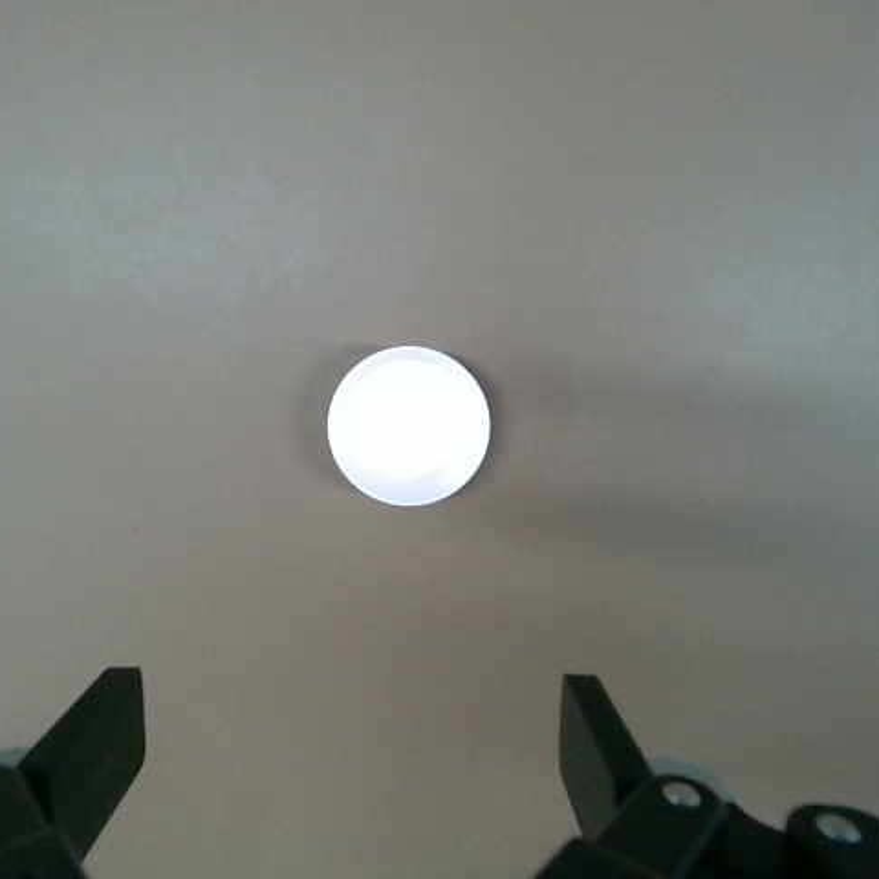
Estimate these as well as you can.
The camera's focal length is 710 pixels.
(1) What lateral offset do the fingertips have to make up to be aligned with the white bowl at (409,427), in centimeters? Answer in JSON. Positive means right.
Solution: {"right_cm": 1.9}
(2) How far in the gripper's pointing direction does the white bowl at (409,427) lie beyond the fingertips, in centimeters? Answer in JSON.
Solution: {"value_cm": 40.4}
